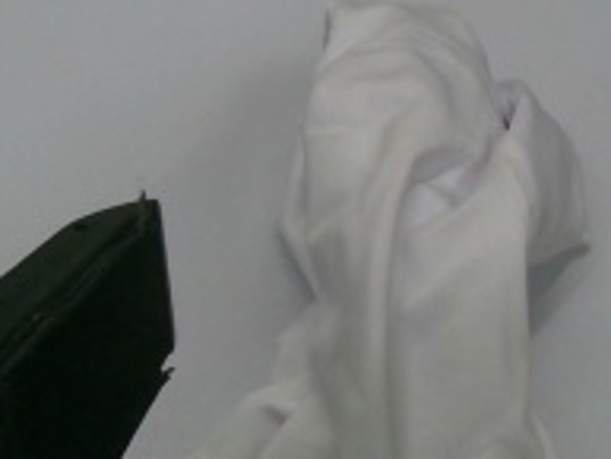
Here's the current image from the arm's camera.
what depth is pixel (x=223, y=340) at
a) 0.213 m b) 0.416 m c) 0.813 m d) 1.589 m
a
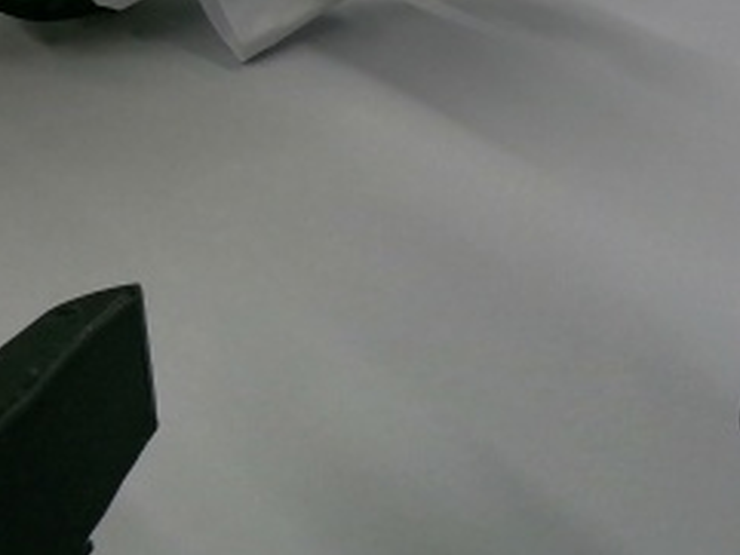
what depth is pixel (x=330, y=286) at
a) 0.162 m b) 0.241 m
a
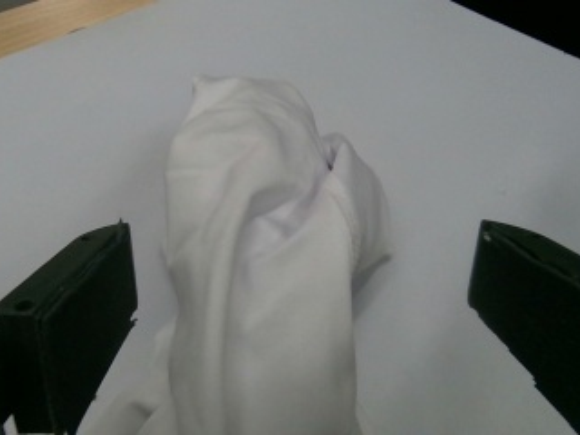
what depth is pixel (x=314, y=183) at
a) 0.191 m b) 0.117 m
b
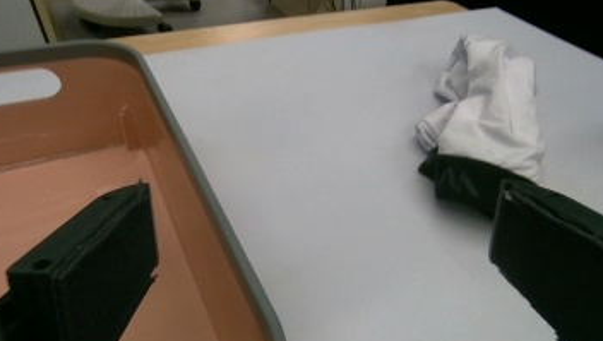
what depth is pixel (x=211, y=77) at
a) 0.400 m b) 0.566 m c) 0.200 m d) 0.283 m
a
